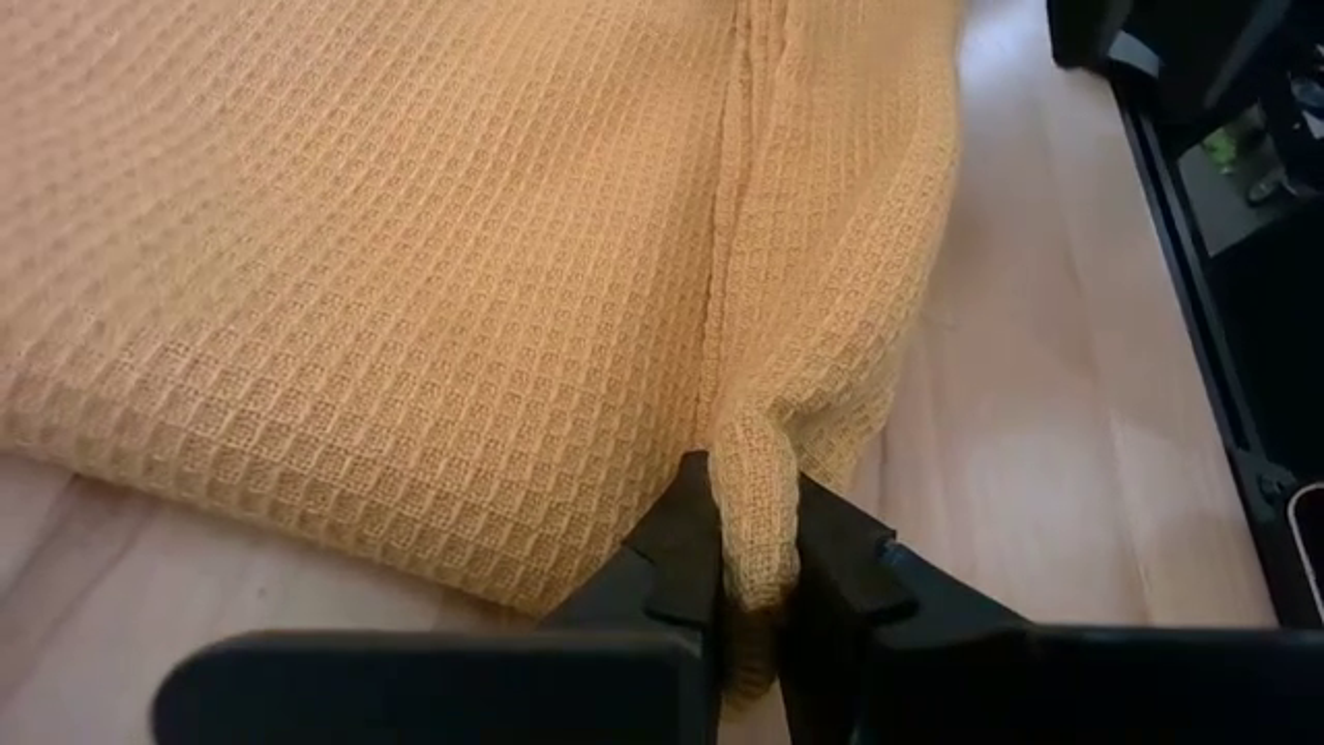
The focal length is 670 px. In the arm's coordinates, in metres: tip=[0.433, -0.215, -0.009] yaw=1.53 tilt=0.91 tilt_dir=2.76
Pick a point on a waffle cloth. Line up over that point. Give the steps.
Waffle cloth: at (458, 251)
Spot straight below the gripper: (729, 495)
Error right in the image ≈ -0.048 m
Error up in the image ≈ 0.036 m
Image right, in the arm's axes = (cos(yaw), sin(yaw)) = (cos(1.53), sin(1.53)) = (0.041, 0.999)
Image up, in the arm's axes = (-sin(yaw), cos(yaw)) = (-0.999, 0.041)
Move = error right × image right + error up × image up = -0.048 × (0.041, 0.999) + 0.036 × (-0.999, 0.041) = (-0.038, -0.046) m
Target = tip + move = (0.433, -0.215) + (-0.038, -0.046) = (0.395, -0.261) m
Distance to move = √((-0.038)² + (-0.046)²) = 0.060 m
Lined up before the move (within 0.02 m)? 0.060 ≥ 0.02, so no
